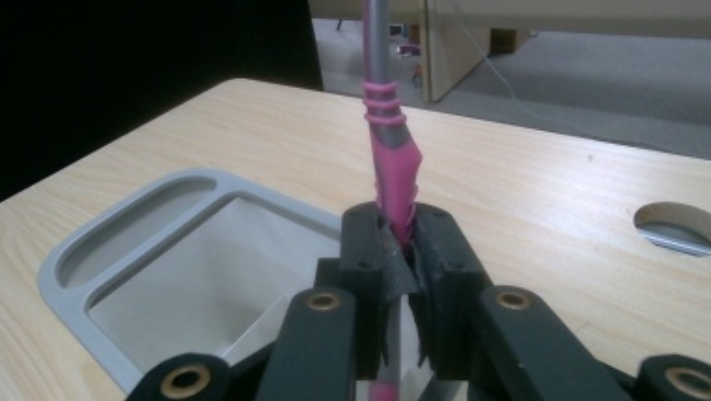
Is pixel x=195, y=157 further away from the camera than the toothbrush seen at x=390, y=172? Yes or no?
Yes
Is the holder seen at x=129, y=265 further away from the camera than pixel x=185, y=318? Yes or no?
No
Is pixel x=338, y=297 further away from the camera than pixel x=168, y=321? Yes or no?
No
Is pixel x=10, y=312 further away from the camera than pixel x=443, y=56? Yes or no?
No
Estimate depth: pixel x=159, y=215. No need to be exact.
About 176 millimetres
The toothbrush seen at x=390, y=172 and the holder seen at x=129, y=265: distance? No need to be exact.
About 99 millimetres
